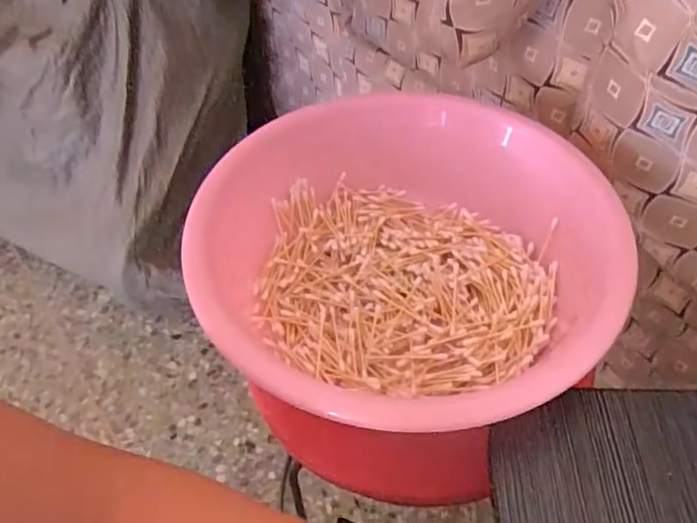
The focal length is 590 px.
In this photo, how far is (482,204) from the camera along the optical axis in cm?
58.3

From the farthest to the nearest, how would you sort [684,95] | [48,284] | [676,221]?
[48,284], [676,221], [684,95]

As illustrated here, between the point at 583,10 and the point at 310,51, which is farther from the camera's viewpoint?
the point at 310,51

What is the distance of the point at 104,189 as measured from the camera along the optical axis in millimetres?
904

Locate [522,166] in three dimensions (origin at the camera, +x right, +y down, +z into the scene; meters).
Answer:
(0.161, -0.087, 0.534)

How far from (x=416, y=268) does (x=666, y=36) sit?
27.4cm

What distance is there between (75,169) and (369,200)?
1.738 feet

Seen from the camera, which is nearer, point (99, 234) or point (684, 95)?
point (684, 95)

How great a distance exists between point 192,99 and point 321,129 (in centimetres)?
42.2

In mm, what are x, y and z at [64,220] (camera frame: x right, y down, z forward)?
(-446, -65, 942)

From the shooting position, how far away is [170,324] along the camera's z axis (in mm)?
1039

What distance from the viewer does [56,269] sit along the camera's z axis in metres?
1.111

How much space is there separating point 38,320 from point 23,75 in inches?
17.18

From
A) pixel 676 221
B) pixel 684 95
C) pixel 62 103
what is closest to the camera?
pixel 684 95

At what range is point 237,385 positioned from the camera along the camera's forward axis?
973 mm

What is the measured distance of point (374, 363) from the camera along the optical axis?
48.5 centimetres

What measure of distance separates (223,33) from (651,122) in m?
0.671

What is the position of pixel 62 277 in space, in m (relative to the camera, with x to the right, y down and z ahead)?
(-0.521, 0.029, 1.100)

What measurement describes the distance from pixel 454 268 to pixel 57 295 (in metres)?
0.831

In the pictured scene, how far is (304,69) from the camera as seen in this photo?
101.2 centimetres

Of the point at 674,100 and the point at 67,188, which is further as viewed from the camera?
the point at 67,188

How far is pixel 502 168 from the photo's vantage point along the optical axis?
21.62 inches

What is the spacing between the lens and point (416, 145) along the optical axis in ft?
1.929
